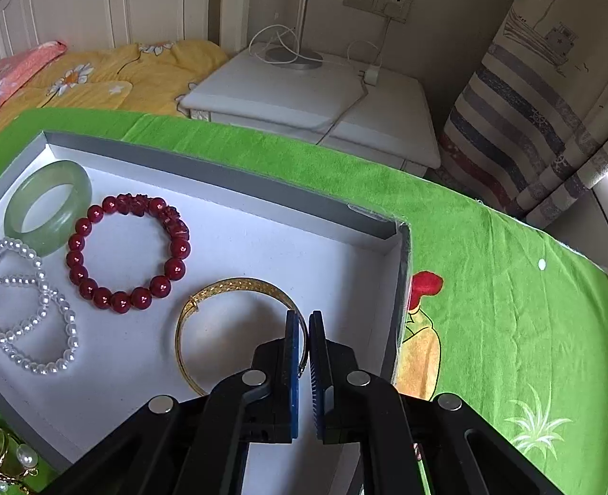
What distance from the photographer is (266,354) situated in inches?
3.65

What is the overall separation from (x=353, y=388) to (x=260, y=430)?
0.091 ft

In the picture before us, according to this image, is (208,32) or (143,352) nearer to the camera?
(143,352)

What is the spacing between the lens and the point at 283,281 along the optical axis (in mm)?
154

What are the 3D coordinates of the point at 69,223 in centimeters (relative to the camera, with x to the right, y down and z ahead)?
(-14.6, -1.5, 14.0)

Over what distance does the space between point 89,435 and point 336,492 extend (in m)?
0.118

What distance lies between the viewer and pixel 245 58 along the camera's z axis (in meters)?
0.634

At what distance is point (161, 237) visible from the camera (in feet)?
0.517

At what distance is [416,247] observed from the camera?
180mm

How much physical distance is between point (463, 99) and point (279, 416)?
660 mm

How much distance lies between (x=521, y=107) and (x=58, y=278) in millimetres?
687

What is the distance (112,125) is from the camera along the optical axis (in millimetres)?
213

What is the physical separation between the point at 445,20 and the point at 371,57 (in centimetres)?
25.3

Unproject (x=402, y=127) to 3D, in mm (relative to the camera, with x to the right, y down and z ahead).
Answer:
(198, -240, 532)

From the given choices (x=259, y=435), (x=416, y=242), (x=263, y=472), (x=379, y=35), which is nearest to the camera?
(x=259, y=435)

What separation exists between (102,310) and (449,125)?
2.193 ft

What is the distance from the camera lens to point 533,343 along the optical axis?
0.504 ft

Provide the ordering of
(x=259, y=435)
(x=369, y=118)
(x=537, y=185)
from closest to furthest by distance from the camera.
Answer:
(x=259, y=435) → (x=537, y=185) → (x=369, y=118)

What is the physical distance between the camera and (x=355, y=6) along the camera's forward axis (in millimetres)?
588

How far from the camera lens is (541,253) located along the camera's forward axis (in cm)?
19.8

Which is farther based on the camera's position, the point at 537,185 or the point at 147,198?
the point at 537,185

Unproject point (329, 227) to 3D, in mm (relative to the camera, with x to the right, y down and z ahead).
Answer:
(15, -12, 165)

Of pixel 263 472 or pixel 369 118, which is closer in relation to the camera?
pixel 263 472
